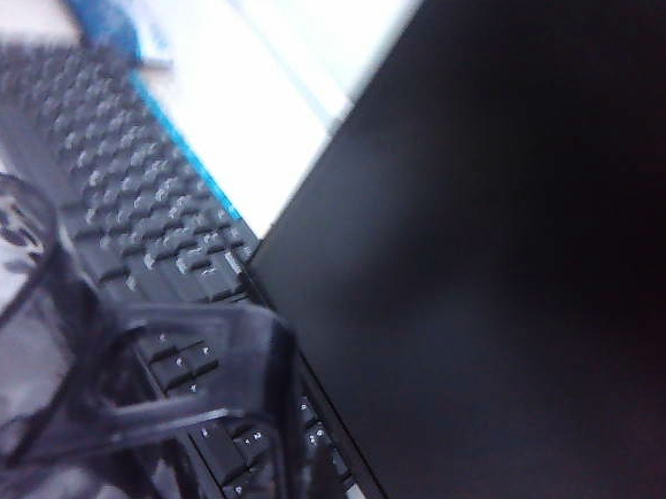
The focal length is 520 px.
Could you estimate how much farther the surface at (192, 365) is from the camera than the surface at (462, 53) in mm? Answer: About 148 millimeters
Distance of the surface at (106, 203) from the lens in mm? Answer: About 374 millimeters
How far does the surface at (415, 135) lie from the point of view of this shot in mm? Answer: About 199 millimeters
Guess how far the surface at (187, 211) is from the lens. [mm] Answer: About 406 millimeters
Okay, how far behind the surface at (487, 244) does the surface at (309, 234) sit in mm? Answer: About 69 millimeters
